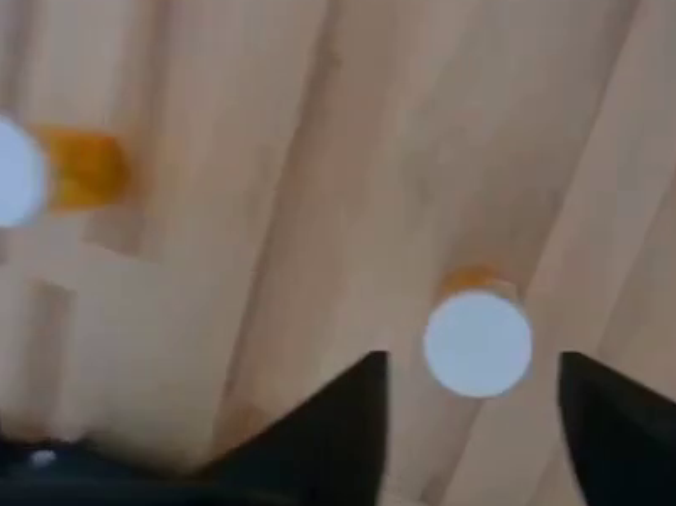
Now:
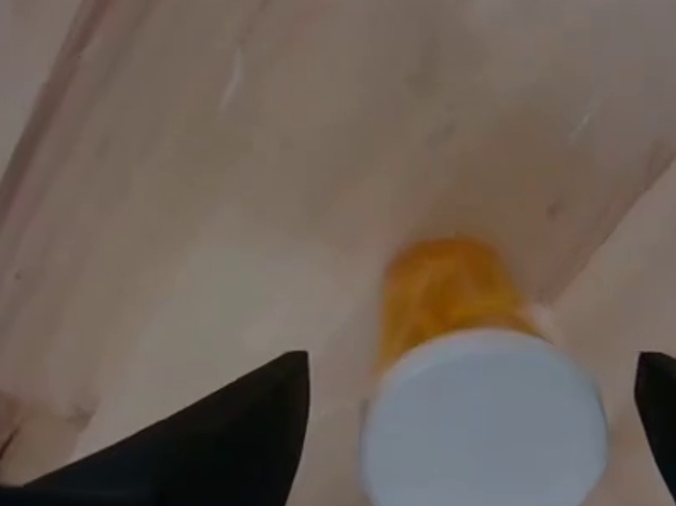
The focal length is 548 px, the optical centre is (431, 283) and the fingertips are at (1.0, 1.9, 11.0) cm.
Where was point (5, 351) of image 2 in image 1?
[258, 382]
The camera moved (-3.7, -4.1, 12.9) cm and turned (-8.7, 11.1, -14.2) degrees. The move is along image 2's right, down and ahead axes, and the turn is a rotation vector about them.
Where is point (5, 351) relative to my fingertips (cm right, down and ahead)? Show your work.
Match in image 1: (258, 382)
Lens distortion: small
Corrected for the turn = (258, 382) rotated by (8.7, -11.1, 14.2) degrees = (125, 241)
Shift in x = 125 - 5 = 120 px
Pixels from centre = 125 - 431 = -306 px
Depth = (focal length · move right - pixels from centre · move ahead) / shift = (548 · (-3.7) - (-306) · 12.9) / 120 = (-2027.6 - (-3947.4)) / 120 = 1919.8 / 120 = 16.0 cm
Right of the camera ≈ -12.6 cm
Down from the camera ≈ 2.0 cm
Offset = (right, down, depth) - fingertips = (-12.6, 2.0, 16.0) - (1.0, 1.9, 11.0) = (-13.6, 0.1, 5.0) cm
Between the fingers? no
